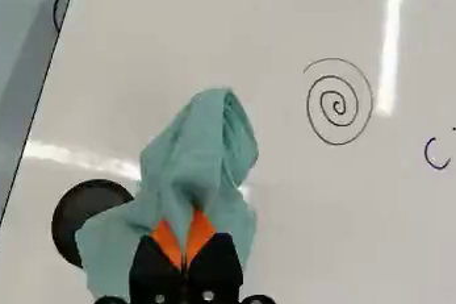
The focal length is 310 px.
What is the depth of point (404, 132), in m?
0.339
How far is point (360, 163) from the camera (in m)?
0.330
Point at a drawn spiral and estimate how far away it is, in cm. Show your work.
Position in the image: (341, 98)
Opposite edges: (306, 103), (372, 100)
Size in the image = √((372 - 306)² + (103 - 100)²) = 66 px
Real size ≈ 7.4 cm
Distance from the camera = focal length × real size / size in the image = 310 × 7.4 / 66 = 34.8 cm
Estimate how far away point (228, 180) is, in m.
0.189
